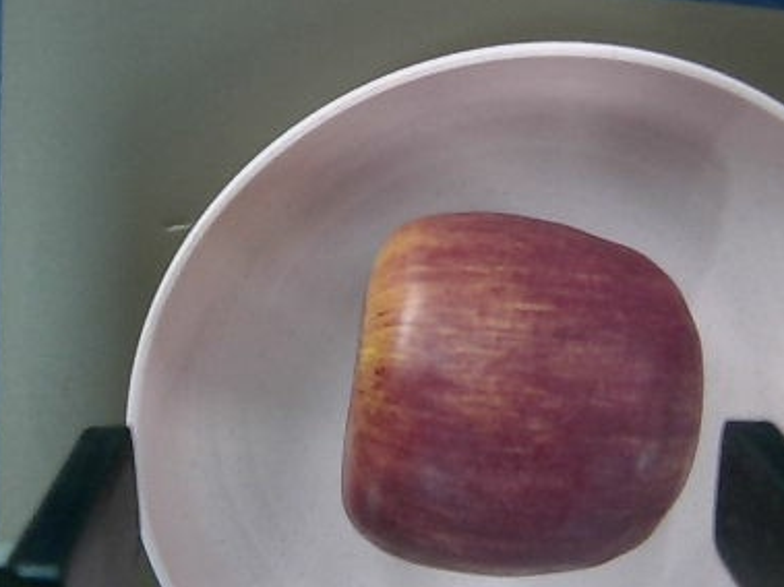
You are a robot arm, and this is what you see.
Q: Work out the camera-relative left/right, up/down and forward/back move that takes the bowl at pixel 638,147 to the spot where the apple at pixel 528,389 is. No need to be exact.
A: left: 36 mm, down: 48 mm, back: 56 mm
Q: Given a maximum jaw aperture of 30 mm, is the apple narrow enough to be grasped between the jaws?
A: no
